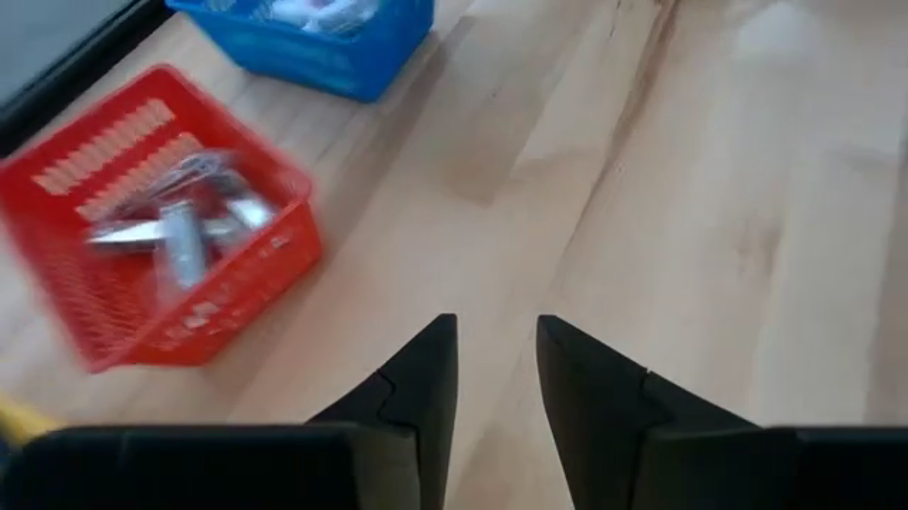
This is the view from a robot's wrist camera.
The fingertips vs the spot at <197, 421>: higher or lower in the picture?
higher
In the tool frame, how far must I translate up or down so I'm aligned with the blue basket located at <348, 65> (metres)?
up by 0.071 m
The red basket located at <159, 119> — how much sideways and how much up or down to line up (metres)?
left by 0.188 m, up by 0.042 m
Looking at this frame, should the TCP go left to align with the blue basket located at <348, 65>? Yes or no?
yes
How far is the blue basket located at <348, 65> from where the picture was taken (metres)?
approx. 0.270 m
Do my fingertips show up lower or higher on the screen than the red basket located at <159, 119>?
lower
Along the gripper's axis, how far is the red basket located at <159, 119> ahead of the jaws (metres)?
approx. 0.186 m
